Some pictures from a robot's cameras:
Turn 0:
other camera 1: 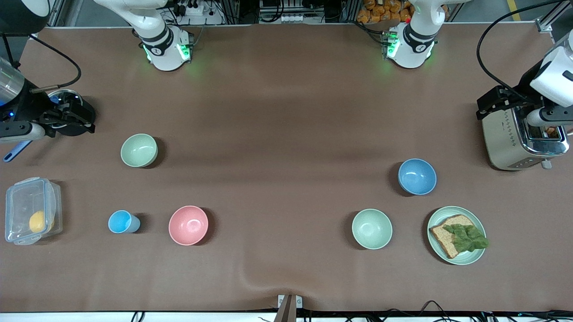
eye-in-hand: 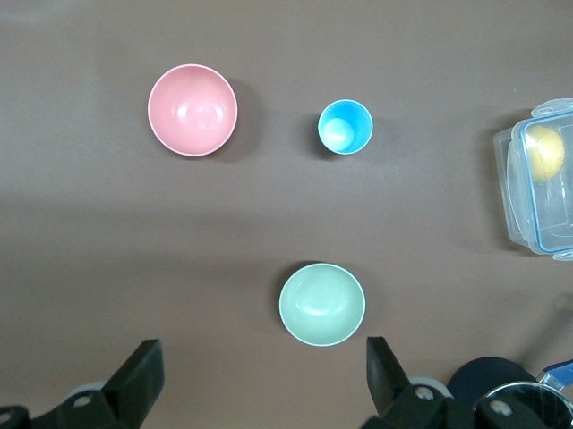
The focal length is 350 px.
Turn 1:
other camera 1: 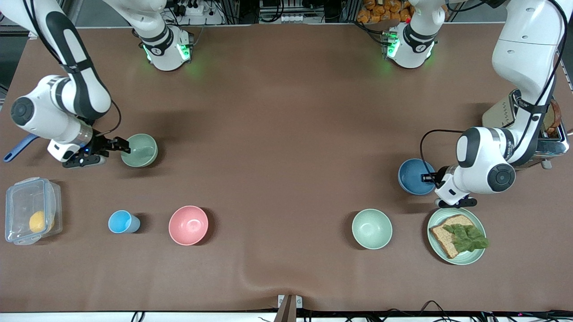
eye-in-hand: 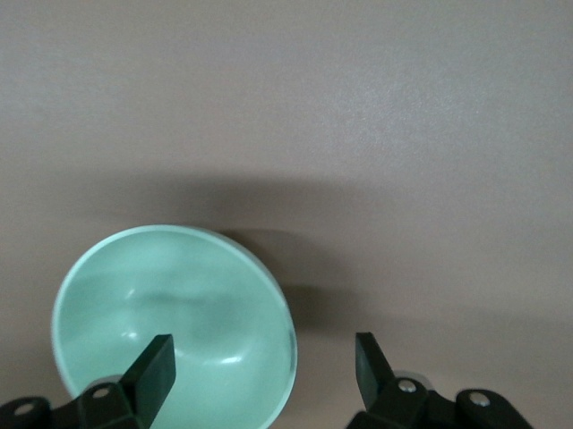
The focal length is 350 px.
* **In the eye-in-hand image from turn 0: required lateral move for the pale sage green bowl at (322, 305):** right
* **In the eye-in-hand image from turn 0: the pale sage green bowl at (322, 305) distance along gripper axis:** 0.412 metres
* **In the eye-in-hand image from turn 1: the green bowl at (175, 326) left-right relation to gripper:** left
